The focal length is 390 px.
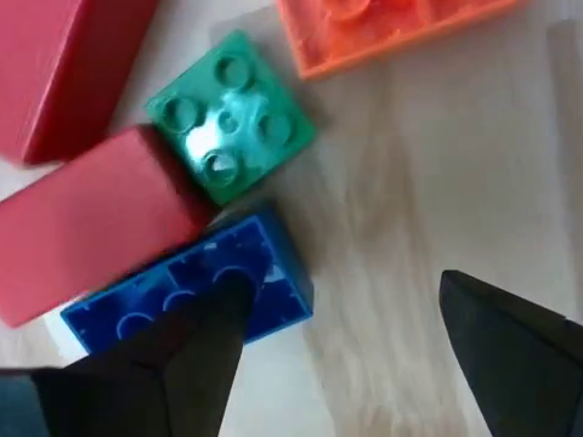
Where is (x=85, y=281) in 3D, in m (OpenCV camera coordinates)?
(-0.051, 0.016, 0.100)

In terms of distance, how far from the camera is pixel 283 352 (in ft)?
0.447

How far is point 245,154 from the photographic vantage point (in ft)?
0.323

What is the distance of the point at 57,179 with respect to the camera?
0.090 metres

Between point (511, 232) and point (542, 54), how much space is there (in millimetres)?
51

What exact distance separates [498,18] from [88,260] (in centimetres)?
12.2

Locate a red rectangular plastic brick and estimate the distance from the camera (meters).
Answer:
(66,242), 0.095 meters

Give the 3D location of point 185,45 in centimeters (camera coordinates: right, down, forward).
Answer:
(-2.8, -4.6, 10.6)

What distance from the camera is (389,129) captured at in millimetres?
111

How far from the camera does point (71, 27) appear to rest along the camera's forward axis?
0.273 feet

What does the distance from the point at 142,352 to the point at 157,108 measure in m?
0.056

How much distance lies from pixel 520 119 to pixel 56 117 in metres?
0.120

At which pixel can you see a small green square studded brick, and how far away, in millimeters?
[232, 115], 95 millimeters

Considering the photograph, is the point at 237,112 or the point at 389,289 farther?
the point at 389,289

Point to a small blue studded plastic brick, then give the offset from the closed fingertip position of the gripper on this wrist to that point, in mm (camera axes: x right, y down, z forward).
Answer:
[259, 254], offset (-23, -11, -7)

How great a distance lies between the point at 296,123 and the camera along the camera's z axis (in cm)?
9.8

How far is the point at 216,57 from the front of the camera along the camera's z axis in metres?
0.090

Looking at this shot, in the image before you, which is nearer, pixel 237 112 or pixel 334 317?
pixel 237 112

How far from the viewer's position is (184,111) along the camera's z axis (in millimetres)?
94
